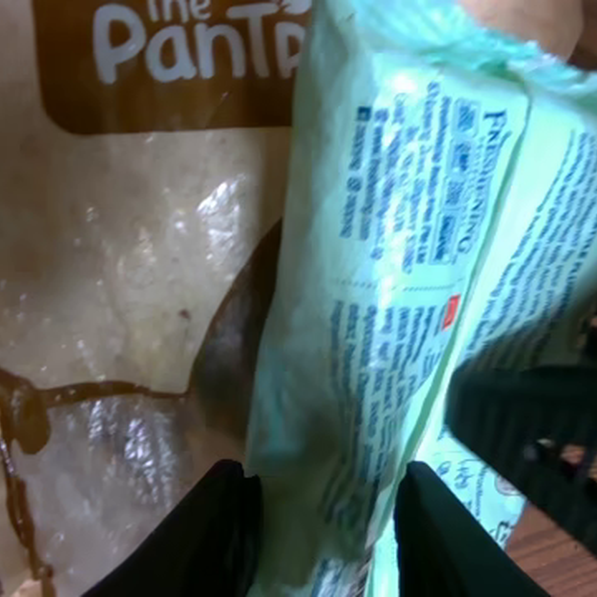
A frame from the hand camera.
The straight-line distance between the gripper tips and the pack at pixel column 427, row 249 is 1.9 in.
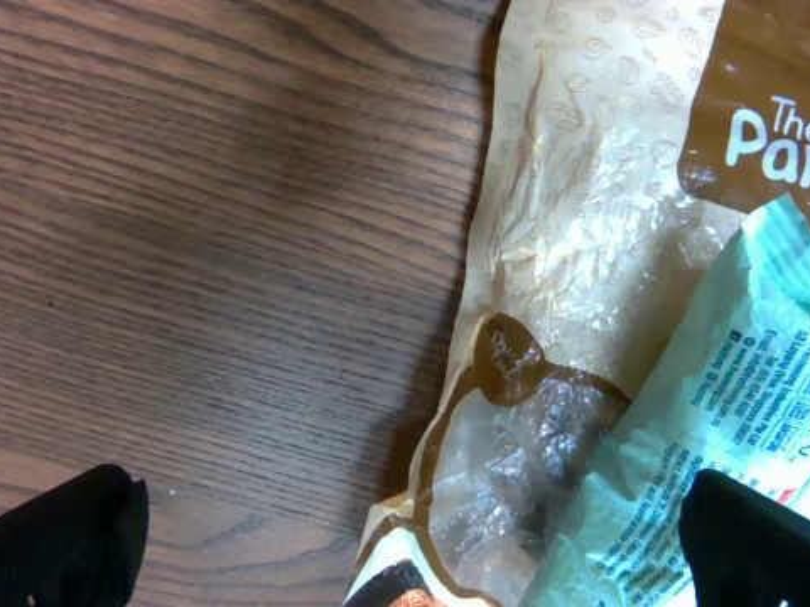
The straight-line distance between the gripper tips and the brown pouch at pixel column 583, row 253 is 2.6 in.
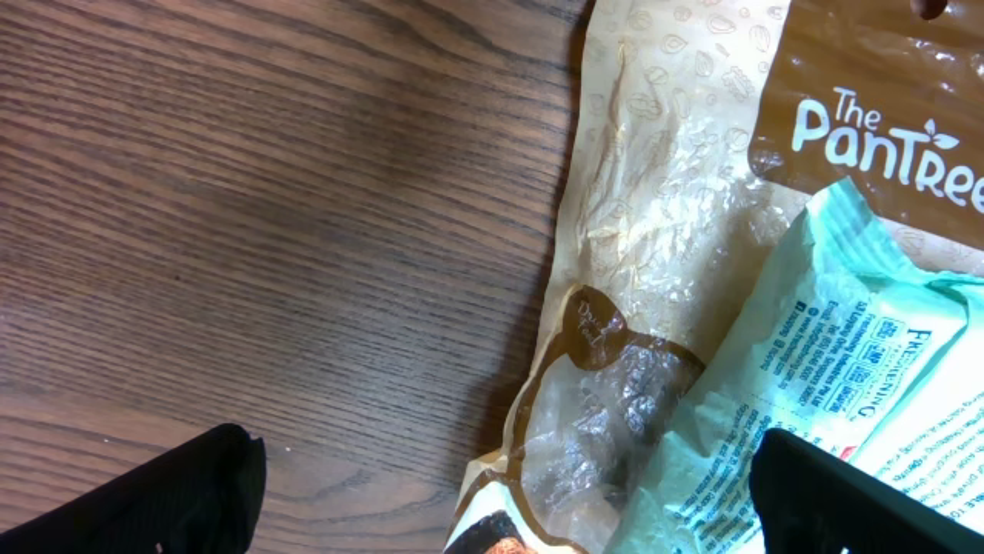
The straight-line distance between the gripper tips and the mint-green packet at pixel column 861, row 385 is 2.8 in.
